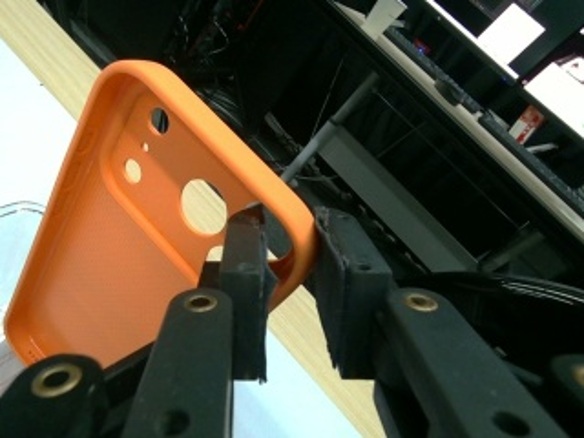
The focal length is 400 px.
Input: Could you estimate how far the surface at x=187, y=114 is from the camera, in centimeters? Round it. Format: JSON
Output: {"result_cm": 8}
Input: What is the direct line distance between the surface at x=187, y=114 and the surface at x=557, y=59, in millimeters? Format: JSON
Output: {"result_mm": 1430}
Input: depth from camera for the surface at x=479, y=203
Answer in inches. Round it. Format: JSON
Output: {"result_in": 65}
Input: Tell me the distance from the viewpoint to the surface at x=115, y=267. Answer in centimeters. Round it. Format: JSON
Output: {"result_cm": 12}
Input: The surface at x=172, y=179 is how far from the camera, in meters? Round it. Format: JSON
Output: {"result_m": 0.10}
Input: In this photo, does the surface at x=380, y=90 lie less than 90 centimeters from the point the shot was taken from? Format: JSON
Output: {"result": false}
